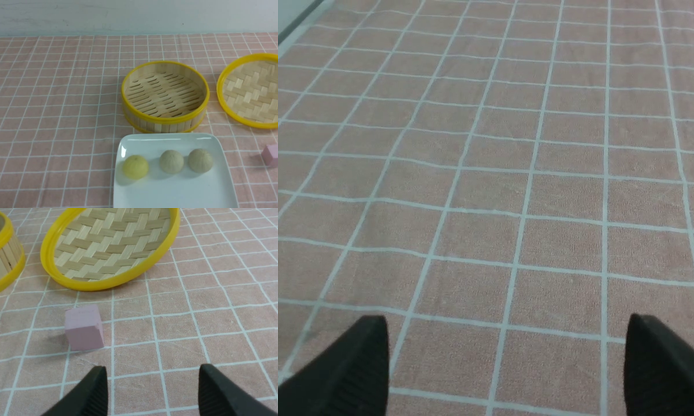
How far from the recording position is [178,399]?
9.26 inches

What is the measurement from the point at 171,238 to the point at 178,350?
0.167 m

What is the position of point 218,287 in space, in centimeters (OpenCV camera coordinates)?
(10.7, -3.4, 35.3)

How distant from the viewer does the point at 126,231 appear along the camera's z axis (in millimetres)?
432

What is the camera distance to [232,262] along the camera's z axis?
394 millimetres

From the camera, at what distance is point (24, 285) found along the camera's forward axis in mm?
394

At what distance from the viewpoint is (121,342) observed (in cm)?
29.3

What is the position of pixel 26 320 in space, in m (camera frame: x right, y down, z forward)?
(-0.141, 0.011, 0.334)

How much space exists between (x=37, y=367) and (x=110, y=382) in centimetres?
8.1

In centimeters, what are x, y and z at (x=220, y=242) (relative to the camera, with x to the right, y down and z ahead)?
(13.6, -11.6, 44.3)

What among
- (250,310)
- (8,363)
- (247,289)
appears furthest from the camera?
(247,289)

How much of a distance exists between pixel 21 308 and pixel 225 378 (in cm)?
31.8

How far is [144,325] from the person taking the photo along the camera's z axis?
0.310 metres

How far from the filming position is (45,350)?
0.961 feet

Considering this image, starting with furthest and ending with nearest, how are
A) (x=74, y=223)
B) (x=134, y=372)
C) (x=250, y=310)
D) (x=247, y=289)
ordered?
(x=74, y=223) > (x=247, y=289) > (x=250, y=310) > (x=134, y=372)

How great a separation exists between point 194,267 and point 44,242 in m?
0.244

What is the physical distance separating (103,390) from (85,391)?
0.058ft

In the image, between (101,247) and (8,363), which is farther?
(101,247)

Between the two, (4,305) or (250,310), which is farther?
(4,305)

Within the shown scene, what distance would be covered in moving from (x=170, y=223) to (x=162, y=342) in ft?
0.633

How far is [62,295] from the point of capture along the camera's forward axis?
36.7 centimetres

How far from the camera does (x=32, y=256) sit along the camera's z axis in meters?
0.461

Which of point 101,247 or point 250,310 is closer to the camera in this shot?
point 250,310
